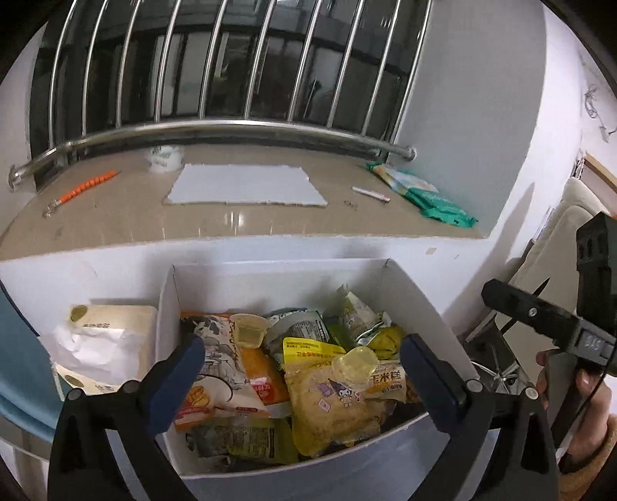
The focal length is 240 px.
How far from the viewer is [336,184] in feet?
1.69

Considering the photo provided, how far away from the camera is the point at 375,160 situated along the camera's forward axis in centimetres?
89.3

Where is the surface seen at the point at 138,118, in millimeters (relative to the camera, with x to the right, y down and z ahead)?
(-463, -415, 444)

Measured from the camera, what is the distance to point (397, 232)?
39.6 cm

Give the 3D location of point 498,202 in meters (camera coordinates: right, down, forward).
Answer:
(0.543, -0.179, 0.480)

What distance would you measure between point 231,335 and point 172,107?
642 millimetres

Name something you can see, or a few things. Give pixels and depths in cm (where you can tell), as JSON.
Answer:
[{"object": "pink pen", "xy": [370, 194], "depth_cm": 50.0}, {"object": "small white tub", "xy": [165, 158], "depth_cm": 40.0}, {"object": "tissue pack", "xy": [104, 343]}, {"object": "stone windowsill", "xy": [115, 223], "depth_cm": 26.0}, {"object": "grey card sheet", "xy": [243, 185], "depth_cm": 40.8}, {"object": "white box", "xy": [420, 300], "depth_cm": 27.0}]

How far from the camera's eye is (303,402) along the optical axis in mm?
180

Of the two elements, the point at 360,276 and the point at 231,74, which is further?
the point at 231,74

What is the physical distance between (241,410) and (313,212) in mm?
305

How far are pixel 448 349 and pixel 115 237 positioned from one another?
43.4 cm

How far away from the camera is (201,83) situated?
1.428 ft

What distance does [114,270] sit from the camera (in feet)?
0.80

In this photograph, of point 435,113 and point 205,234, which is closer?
point 205,234

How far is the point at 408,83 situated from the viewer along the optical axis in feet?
2.12

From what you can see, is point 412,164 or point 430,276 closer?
point 430,276

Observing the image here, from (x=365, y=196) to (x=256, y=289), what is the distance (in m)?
0.35

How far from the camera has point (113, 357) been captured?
15.8cm
